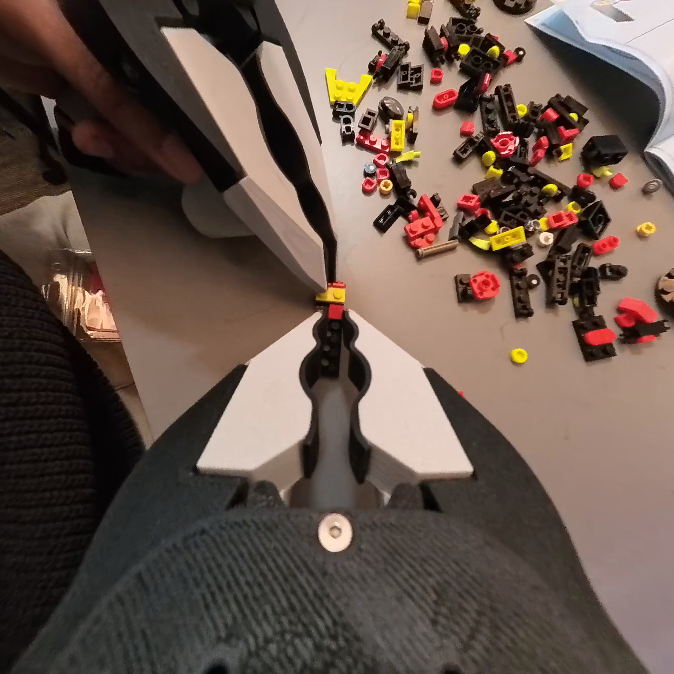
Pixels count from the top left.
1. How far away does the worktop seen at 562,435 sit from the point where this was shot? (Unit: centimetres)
15.3
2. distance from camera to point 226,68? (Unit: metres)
0.096
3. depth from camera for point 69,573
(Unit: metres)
0.120
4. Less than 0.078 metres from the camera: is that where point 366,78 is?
no
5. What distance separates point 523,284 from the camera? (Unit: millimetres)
162
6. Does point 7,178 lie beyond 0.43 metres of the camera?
yes
